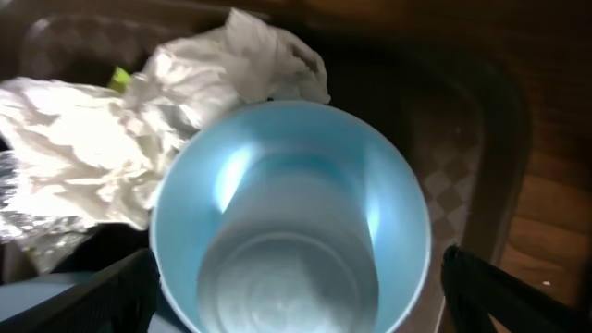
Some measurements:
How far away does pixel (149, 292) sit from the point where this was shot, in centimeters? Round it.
approx. 9 centimeters
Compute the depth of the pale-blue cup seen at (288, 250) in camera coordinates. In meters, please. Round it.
approx. 0.08 meters
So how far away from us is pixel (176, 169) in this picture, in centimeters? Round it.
approx. 12 centimeters
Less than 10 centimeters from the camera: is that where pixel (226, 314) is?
yes
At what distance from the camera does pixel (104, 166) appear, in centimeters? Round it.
approx. 15 centimeters
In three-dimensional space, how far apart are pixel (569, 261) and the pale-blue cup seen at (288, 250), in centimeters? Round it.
approx. 18 centimeters
